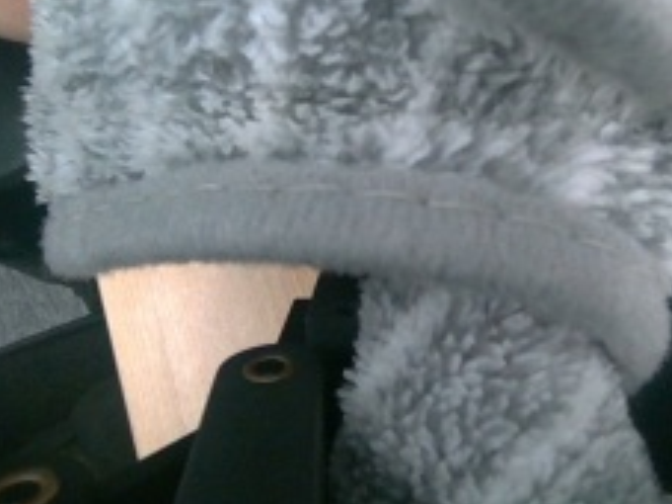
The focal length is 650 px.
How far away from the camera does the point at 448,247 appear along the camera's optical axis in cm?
6.4

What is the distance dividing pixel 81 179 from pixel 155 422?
0.691ft

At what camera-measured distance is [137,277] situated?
0.28m

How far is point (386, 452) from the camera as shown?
6.9 centimetres

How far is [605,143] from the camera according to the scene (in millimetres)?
65

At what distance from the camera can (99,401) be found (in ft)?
1.24

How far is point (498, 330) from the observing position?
0.215ft

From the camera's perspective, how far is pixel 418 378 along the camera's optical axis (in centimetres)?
6.8

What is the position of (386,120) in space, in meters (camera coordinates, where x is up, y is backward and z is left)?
(0.014, -0.067, -0.005)

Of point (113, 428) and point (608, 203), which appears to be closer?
point (608, 203)

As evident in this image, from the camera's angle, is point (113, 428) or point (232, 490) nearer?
point (232, 490)

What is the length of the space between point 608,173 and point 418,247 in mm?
22

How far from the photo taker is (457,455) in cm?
6.5

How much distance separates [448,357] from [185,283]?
219 millimetres

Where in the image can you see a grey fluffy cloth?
(389, 167)

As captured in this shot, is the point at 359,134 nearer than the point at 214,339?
Yes

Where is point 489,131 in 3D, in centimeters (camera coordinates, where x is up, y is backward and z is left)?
(1.3, -6.6, -1.6)
